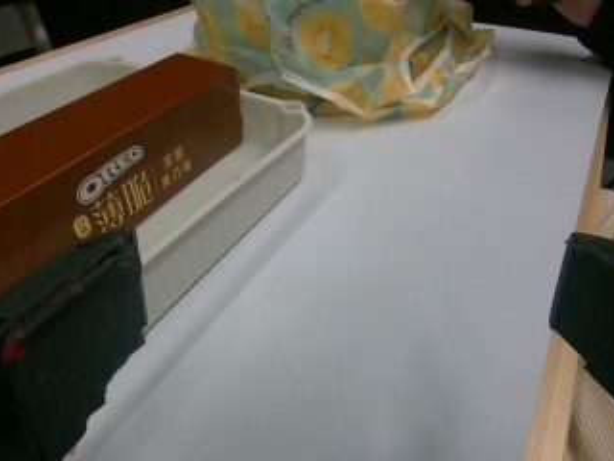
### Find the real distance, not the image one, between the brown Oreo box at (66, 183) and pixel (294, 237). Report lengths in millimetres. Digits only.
113

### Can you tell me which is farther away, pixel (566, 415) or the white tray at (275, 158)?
white tray at (275, 158)

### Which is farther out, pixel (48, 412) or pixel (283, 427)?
pixel (283, 427)

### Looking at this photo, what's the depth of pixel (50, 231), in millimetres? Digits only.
185

